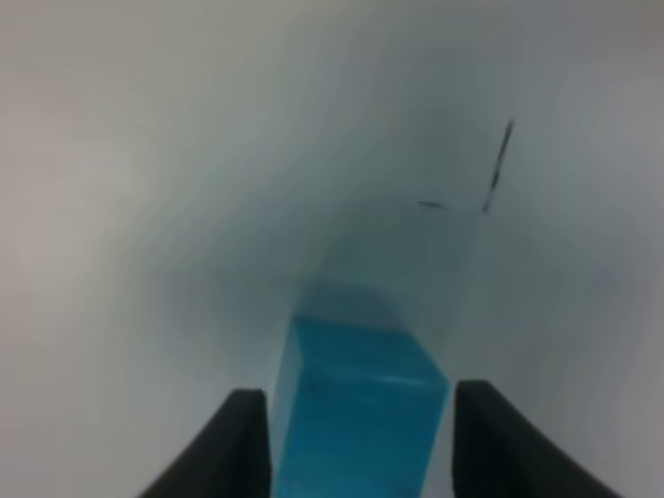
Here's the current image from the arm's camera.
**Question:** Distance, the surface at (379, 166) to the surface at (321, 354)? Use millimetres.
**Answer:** 60 mm

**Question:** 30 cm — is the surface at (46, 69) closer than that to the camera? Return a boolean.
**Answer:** true

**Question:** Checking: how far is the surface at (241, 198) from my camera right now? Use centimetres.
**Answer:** 18.8 cm

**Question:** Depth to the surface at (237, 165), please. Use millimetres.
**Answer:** 187 mm

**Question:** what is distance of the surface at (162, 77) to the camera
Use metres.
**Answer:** 0.180 m

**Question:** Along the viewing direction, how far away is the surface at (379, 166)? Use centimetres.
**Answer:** 19.4 cm

